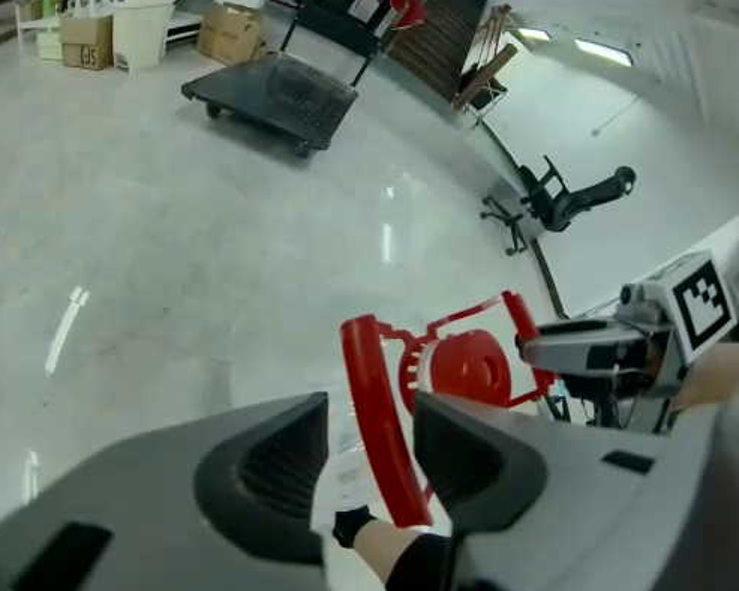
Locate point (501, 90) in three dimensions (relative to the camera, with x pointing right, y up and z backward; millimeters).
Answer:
(2067, 3186, -2442)

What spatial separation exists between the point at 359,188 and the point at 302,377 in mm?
856

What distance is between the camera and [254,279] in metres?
0.60

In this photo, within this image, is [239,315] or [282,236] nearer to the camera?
[239,315]

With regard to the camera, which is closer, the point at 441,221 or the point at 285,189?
the point at 285,189

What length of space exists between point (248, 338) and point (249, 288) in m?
0.14

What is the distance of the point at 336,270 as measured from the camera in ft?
2.48

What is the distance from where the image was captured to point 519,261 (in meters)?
1.88

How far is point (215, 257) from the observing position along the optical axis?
21.90 inches

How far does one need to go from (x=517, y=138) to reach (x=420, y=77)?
1934 millimetres

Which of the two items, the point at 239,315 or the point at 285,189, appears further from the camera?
the point at 285,189

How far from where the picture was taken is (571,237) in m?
1.96

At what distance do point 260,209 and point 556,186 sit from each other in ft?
11.11

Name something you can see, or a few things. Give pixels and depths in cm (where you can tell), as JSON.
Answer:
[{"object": "red handle bar", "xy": [375, 419]}, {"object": "flat black cart", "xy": [273, 99], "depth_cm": 68.5}]

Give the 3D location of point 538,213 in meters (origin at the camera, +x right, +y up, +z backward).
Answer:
(1.377, 0.652, -1.509)

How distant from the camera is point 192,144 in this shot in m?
0.62

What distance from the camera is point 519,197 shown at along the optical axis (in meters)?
1.97

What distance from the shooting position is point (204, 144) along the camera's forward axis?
0.65 meters
